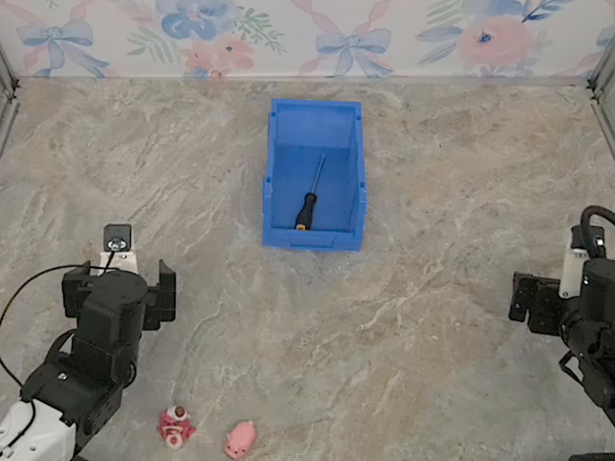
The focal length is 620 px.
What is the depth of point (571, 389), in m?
0.860
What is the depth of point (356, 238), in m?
0.942
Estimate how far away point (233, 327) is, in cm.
91.6
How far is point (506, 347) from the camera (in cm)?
89.8
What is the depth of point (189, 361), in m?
0.885
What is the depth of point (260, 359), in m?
0.888
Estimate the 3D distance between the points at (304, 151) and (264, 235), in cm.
22.2
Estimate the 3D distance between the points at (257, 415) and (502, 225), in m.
0.499
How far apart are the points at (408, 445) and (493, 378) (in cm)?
15.8
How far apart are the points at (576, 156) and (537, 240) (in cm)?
20.6
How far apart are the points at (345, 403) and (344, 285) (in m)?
0.175
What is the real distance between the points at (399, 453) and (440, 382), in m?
0.114
